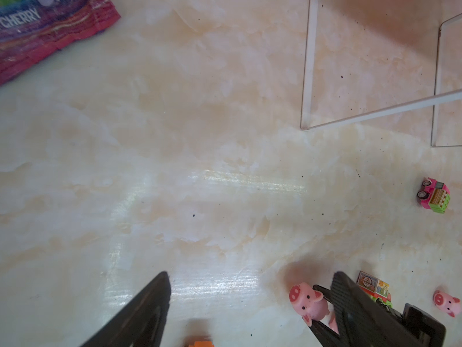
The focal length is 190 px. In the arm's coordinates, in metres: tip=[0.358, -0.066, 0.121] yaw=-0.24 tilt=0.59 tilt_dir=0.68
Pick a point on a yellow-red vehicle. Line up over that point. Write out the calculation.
Yellow-red vehicle: pixel (375, 288)
Going straight down, the gripper lands at: (208, 222)
Offset right in the picture ~ 0.218 m
Offset up in the picture ~ -0.100 m
Picture right, in the arm's axes = (cos(yaw), sin(yaw)) = (cos(-0.24), sin(-0.24)) = (0.971, -0.238)
Picture up, in the arm's axes = (-sin(yaw), cos(yaw)) = (0.238, 0.971)
Move = offset right * picture right + offset up * picture up = 0.218 * (0.971, -0.238) + (-0.100) * (0.238, 0.971) = (0.188, -0.149) m
Target = tip + move = (0.358, -0.066) + (0.188, -0.149) = (0.546, -0.215) m
Length of the move = sqrt(0.188**2 + (-0.149)**2) = 0.240 m
Lined up before moving (within 0.02 m)? 0.240 >= 0.02, so no
